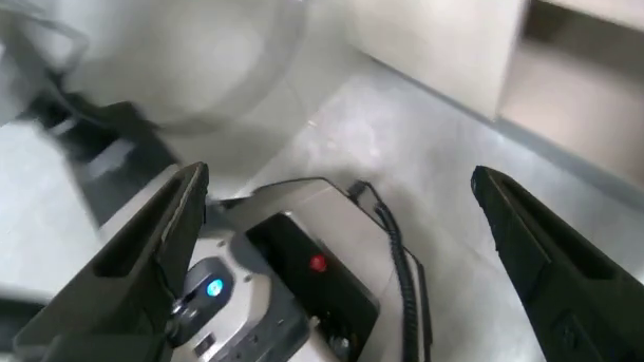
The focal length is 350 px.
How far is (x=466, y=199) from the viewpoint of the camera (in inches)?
30.26

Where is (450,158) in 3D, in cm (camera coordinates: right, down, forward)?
(30.1, -5.2, 81.6)

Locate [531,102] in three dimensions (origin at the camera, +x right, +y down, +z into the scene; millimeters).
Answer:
(403, -150, 666)

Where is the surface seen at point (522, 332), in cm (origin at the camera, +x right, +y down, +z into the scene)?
(37.4, 28.5, 64.5)

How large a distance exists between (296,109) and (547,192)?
2.075 feet

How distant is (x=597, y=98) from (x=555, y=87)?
0.07 meters

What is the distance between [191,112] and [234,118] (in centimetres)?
11.6

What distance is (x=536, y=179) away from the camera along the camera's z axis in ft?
2.43

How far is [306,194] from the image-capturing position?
25.76 inches

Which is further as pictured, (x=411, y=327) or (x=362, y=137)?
(x=362, y=137)

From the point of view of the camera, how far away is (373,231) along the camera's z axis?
1.913 ft

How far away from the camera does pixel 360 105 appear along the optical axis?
95.1 centimetres

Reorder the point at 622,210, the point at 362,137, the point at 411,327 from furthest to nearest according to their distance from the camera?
the point at 362,137
the point at 622,210
the point at 411,327

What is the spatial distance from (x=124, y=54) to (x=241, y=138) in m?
0.35

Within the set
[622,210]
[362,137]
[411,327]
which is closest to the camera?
[411,327]

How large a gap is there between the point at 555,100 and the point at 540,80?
0.06 metres

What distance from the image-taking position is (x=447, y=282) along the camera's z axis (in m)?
0.71

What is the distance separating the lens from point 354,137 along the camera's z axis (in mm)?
921

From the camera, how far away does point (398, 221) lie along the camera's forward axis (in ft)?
2.61

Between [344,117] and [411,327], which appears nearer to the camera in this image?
[411,327]

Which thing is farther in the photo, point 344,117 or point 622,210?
point 344,117

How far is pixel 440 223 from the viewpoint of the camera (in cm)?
76.5

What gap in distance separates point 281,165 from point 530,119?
0.60 meters
